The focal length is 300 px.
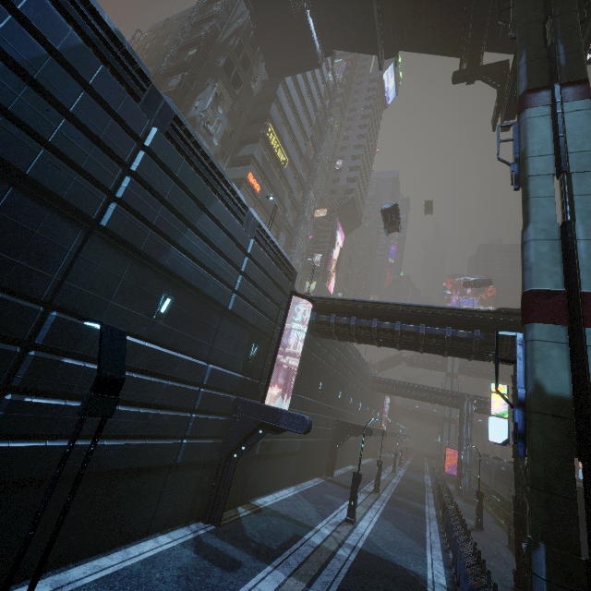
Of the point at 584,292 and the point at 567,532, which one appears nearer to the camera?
the point at 567,532

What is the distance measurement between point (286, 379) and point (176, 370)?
898 centimetres

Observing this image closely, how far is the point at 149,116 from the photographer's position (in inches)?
358

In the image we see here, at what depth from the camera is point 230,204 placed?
12.9 m

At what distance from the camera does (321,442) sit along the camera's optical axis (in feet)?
83.9

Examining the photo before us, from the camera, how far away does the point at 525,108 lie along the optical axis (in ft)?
38.4

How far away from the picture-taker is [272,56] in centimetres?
3122

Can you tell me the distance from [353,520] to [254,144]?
105 ft

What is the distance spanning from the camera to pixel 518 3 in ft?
47.5

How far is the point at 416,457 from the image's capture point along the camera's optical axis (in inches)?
3108

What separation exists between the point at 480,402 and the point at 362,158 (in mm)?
50134

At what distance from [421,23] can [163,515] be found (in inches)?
1351

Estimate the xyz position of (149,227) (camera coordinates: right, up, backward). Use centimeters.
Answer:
(-452, 210, -913)

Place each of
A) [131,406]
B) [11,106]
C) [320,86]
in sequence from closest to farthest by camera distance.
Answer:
[11,106] < [131,406] < [320,86]

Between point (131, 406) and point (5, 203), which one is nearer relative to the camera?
point (5, 203)

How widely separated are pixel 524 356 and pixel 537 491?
346 centimetres

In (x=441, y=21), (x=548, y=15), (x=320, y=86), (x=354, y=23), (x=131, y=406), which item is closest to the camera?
(x=131, y=406)

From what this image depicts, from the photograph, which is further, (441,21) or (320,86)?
(320,86)

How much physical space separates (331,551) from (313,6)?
40.2 metres

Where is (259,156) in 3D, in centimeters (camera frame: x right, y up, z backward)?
(-370, 1445, -3072)

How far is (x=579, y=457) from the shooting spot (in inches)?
287

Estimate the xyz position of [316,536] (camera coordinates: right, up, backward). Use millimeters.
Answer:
(947, -11006, -13469)

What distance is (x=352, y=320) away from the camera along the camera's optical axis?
18500 millimetres
